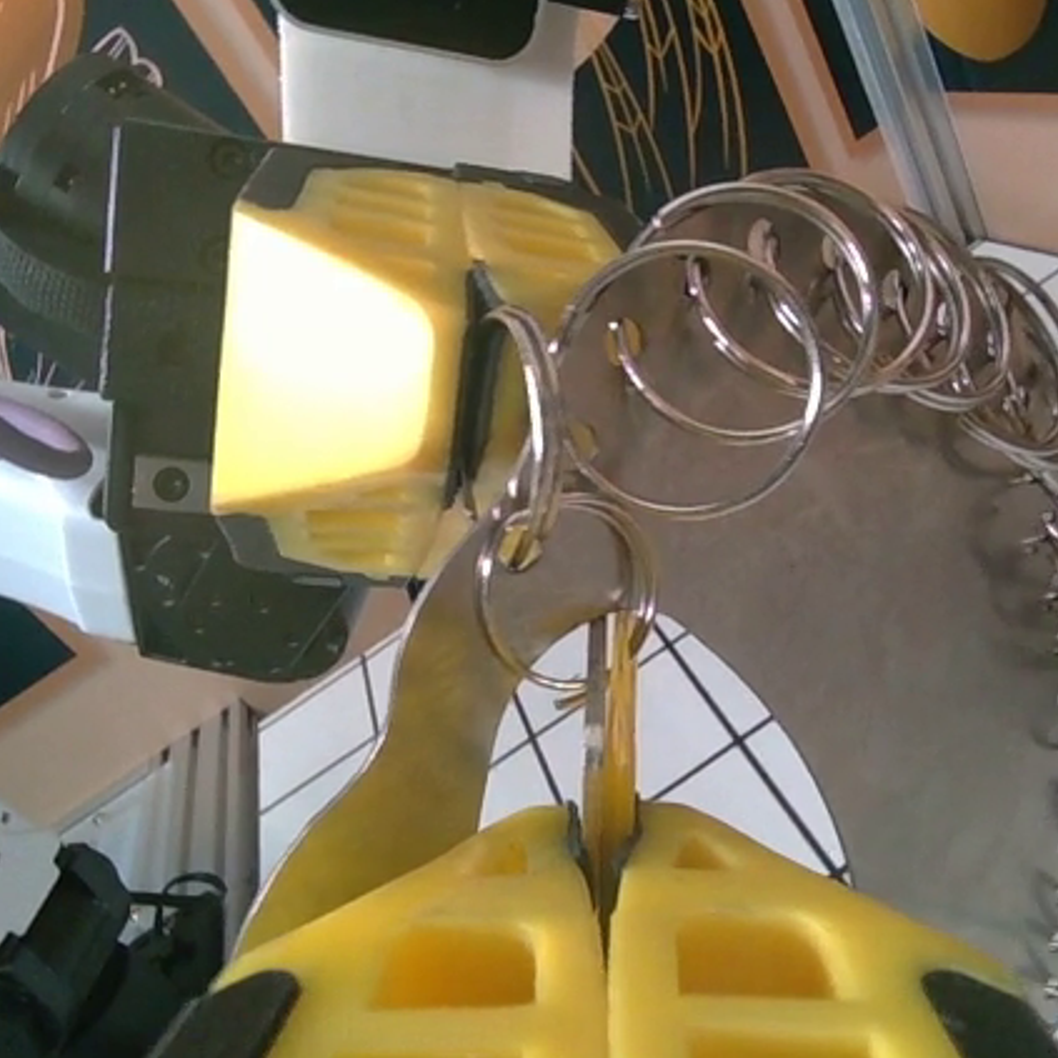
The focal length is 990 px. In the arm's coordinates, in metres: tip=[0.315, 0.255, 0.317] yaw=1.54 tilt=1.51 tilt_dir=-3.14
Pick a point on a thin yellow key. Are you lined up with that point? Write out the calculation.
Thin yellow key: pixel (611, 704)
Spot straight below the gripper: below the image
Gap right in the image ~ 0.008 m
Gap up in the image ~ 0.004 m
Image right, in the arm's axes = (cos(yaw), sin(yaw)) = (cos(1.54), sin(1.54)) = (0.031, 1.000)
Image up, in the arm's axes = (-sin(yaw), cos(yaw)) = (-1.000, 0.031)
Move = gap right * image right + gap up * image up = 0.008 * (0.031, 1.000) + 0.004 * (-1.000, 0.031) = (-0.004, 0.008) m
Target = tip + move = (0.315, 0.255) + (-0.004, 0.008) = (0.311, 0.263) m
Length of the move = sqrt((-0.004)**2 + 0.008**2) = 0.009 m
Lined up (within 0.02 m)? 0.009 < 0.02, so yes
